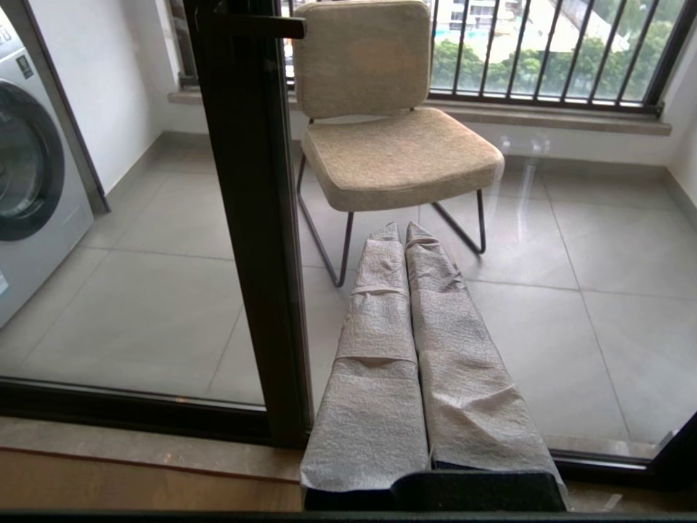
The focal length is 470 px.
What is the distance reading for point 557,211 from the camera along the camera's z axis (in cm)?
200.9

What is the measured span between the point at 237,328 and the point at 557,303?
110.4 cm

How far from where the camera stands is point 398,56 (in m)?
1.800

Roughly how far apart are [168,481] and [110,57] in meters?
1.681

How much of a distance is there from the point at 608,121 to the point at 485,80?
579 millimetres

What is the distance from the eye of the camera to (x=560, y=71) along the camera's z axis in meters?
2.117

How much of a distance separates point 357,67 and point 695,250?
58.43 inches

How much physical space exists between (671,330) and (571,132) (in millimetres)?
1027

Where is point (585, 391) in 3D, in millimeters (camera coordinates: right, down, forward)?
(713, 392, 1384)

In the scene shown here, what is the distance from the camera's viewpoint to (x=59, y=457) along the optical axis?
1.233m

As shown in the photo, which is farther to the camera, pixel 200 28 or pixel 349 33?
pixel 349 33

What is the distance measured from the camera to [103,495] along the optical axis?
116.2cm

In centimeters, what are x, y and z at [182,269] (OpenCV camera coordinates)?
(-61.6, 3.9, 180.4)

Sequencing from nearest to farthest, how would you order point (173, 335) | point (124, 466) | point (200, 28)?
1. point (200, 28)
2. point (124, 466)
3. point (173, 335)

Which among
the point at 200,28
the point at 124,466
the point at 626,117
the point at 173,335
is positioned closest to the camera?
the point at 200,28

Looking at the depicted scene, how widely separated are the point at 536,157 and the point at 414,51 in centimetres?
84.1

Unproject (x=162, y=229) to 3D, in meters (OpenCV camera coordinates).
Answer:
(-0.749, -0.121, 1.966)

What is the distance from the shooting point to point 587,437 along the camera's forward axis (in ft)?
4.192

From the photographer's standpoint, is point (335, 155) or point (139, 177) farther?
point (139, 177)

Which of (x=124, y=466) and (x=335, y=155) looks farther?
(x=335, y=155)

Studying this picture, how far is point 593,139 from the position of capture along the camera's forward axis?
7.065 feet

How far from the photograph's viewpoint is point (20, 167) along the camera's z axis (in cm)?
154.9

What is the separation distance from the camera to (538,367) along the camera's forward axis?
4.762ft
